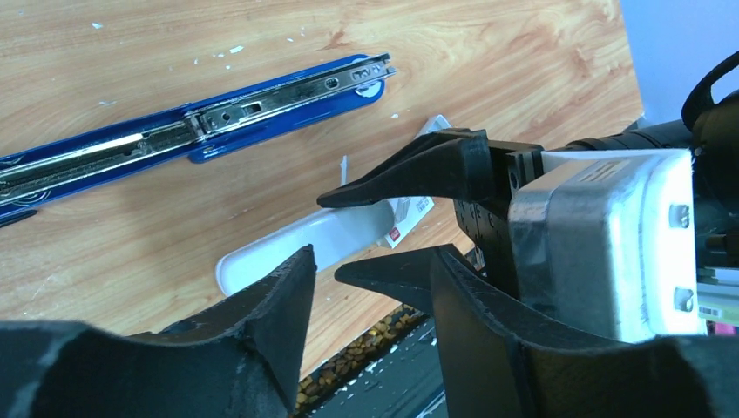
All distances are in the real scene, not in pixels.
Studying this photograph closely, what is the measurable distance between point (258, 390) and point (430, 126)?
10.40 inches

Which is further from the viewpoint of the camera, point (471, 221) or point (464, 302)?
point (471, 221)

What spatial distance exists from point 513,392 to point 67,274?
210 mm

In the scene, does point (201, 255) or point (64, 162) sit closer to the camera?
point (64, 162)

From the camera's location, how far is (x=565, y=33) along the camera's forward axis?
0.454m

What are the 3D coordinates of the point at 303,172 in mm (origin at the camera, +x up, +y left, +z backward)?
(27, 49, -255)

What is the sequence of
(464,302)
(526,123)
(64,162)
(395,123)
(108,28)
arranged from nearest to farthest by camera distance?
(464,302) < (64,162) < (108,28) < (395,123) < (526,123)

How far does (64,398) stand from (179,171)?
0.201 m

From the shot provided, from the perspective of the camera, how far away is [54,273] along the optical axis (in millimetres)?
179

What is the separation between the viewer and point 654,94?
60.2 cm

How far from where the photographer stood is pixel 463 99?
347 mm

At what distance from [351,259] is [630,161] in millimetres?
209

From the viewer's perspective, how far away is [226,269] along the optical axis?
0.632 feet

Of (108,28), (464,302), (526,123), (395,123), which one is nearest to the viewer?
(464,302)

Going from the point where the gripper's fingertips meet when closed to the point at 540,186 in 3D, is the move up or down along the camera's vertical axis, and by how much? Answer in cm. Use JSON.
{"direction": "up", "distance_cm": 2.3}

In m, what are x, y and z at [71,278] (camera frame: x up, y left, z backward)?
(-0.032, 0.150, -0.183)

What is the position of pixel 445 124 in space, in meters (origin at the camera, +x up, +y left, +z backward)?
(0.073, -0.058, -0.315)

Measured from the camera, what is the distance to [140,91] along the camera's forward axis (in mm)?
202

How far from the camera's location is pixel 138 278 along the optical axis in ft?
0.652

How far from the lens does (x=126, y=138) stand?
7.01 inches

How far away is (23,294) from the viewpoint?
173 mm

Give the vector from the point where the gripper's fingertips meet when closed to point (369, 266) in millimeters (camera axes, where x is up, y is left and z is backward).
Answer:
(-15, 3, -76)

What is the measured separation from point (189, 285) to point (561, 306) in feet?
0.645

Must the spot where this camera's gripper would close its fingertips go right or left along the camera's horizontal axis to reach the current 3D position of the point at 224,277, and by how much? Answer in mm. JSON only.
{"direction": "left", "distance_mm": 76}

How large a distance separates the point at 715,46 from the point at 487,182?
635mm

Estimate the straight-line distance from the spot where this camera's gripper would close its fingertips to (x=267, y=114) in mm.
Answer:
115

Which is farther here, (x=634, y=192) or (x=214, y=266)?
(x=214, y=266)
